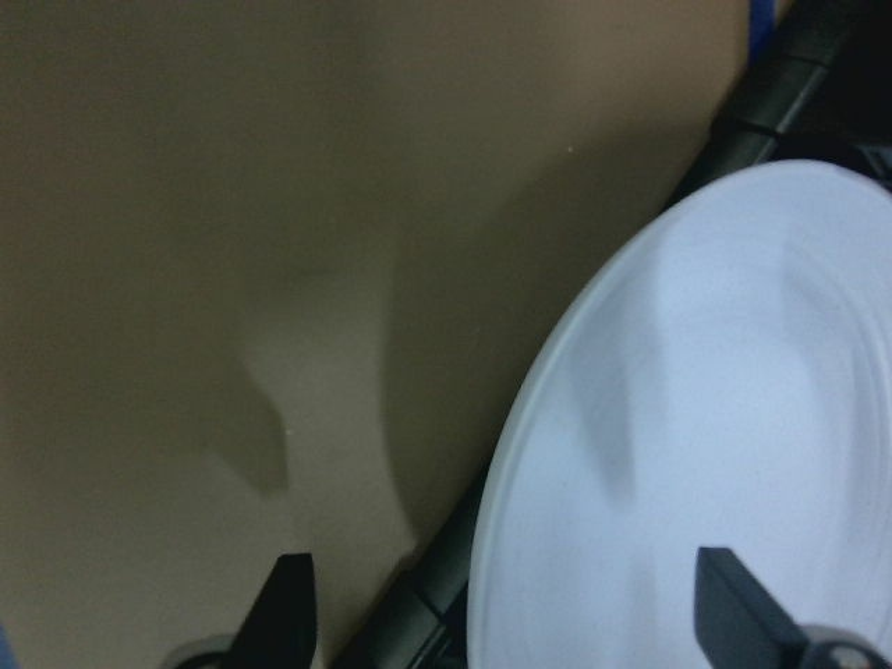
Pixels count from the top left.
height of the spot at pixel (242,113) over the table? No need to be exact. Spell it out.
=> Zero centimetres
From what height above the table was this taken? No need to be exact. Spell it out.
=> Nineteen centimetres
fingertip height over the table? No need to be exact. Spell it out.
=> Six centimetres
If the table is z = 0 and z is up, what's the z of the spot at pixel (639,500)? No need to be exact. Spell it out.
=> Five centimetres
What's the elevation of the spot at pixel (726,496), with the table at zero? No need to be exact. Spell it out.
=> Five centimetres
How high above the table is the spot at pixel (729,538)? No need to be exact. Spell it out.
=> Five centimetres
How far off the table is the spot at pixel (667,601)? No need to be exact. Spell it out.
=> Five centimetres
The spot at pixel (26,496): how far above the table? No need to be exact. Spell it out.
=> Zero centimetres
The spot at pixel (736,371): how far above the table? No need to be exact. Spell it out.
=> Five centimetres
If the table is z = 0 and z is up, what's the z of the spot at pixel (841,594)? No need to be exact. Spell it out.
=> Six centimetres
